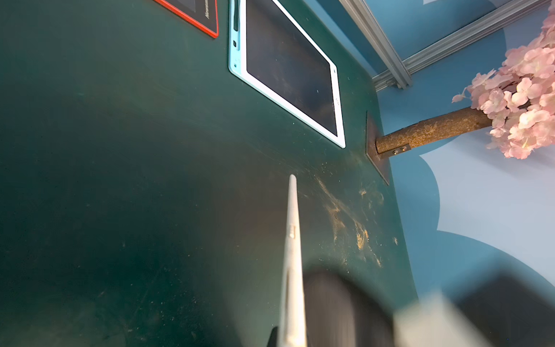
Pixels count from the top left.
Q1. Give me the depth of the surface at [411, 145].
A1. about 574 mm

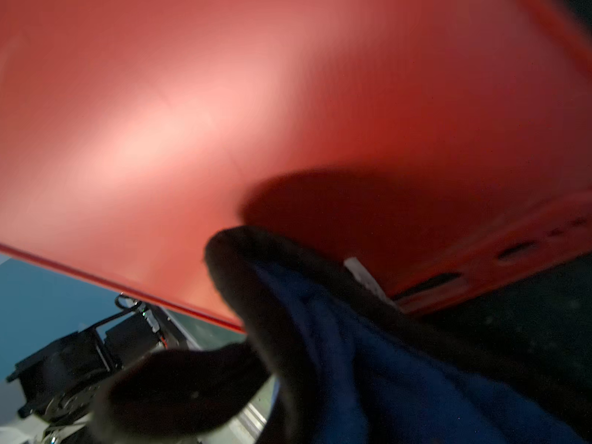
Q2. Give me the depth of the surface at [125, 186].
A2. about 76 mm

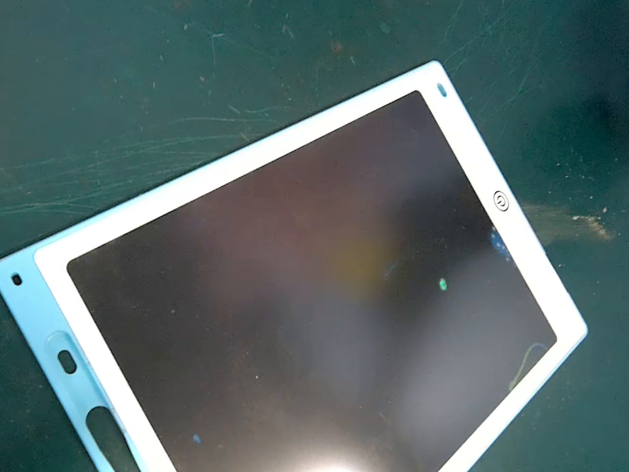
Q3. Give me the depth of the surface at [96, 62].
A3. about 185 mm

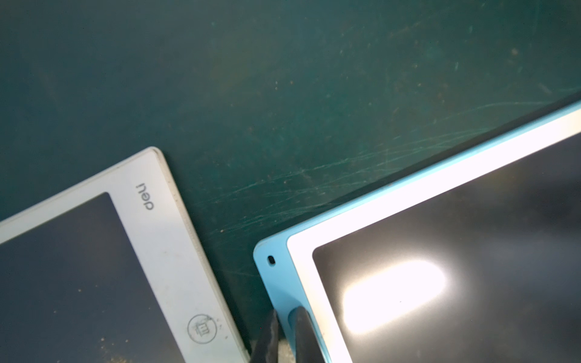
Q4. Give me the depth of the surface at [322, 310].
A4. about 90 mm

